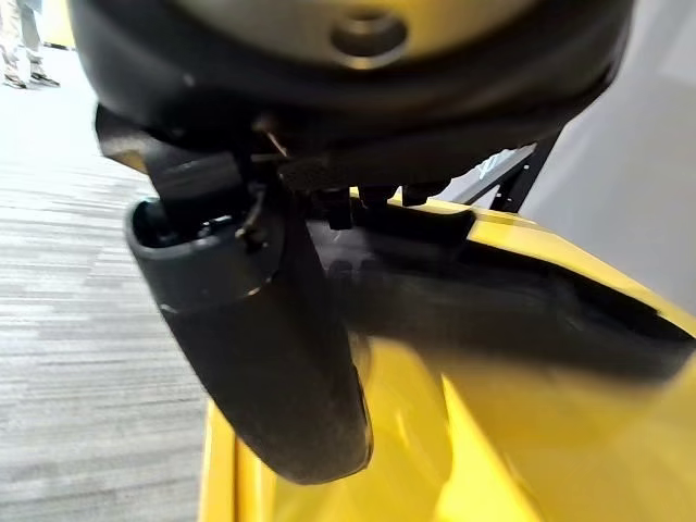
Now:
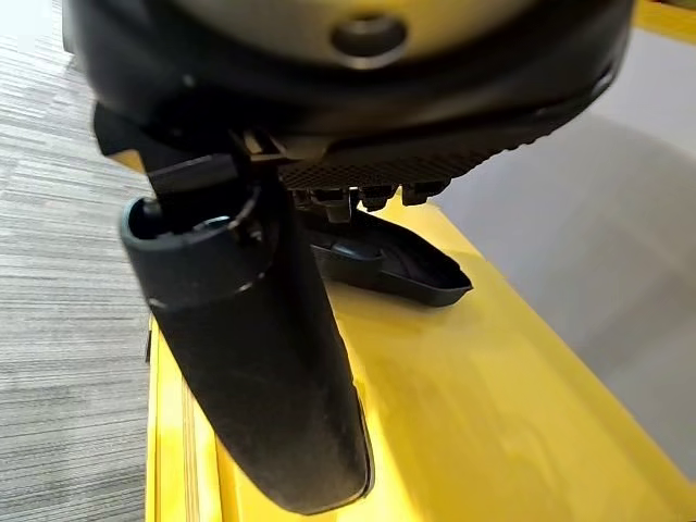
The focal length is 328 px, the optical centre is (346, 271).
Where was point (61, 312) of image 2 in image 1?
[127, 398]
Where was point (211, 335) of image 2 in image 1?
on the gripper
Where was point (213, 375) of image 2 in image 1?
on the gripper
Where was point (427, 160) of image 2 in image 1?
on the gripper
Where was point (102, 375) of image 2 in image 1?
[164, 473]
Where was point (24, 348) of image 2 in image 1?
[87, 443]
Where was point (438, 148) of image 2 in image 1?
on the gripper
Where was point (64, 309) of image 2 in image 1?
[130, 394]
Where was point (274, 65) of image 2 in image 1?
on the gripper
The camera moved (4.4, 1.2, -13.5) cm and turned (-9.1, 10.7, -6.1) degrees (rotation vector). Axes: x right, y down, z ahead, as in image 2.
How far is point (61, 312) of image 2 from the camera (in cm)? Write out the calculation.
Same point in image 1: (127, 398)
Lens distortion: small
Corrected for the turn = (127, 398) rotated by (9.1, -10.7, 6.1) degrees = (27, 327)
Shift in x = 27 - 61 = -34 px
Pixels from centre = 27 - 346 = -319 px
Depth = (focal length * move right - pixels from centre * move ahead) / shift = (328 * 4.4 - (-319) * (-13.5)) / (-34) = (1443.2 - 4306.5) / (-34) = -2863.3 / (-34) = 84.2 cm
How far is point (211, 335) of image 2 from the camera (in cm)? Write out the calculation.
Same point in image 1: it moves with the camera, so can't triangulate
Depth: about 6.7 cm
